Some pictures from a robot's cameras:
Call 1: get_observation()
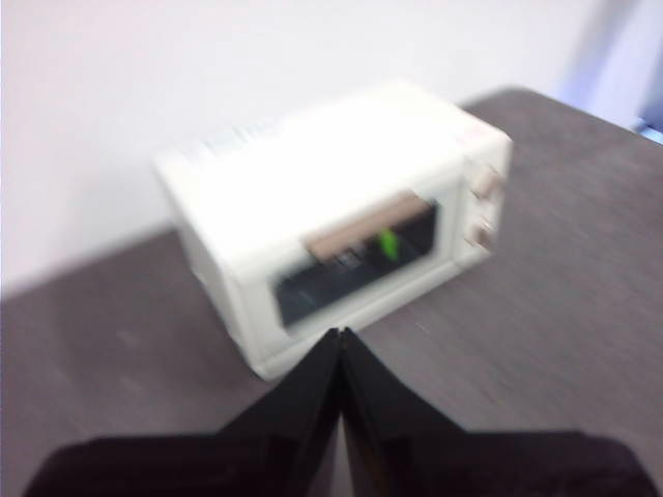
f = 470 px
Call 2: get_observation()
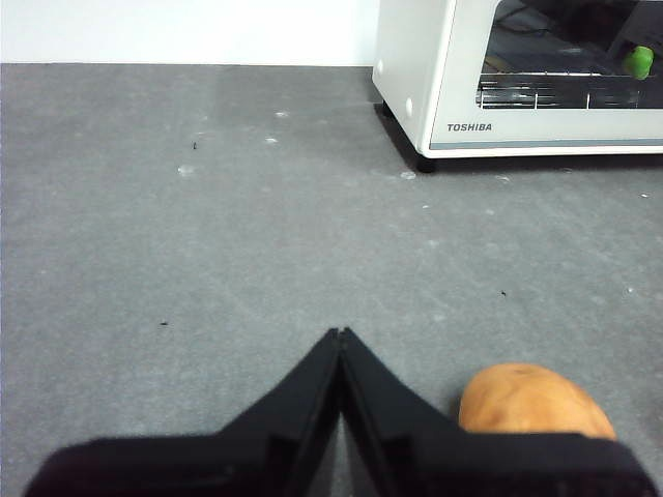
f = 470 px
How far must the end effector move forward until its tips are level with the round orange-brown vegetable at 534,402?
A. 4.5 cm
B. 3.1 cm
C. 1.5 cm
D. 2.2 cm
A. 4.5 cm
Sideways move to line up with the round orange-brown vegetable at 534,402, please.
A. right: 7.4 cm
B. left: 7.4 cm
A. right: 7.4 cm
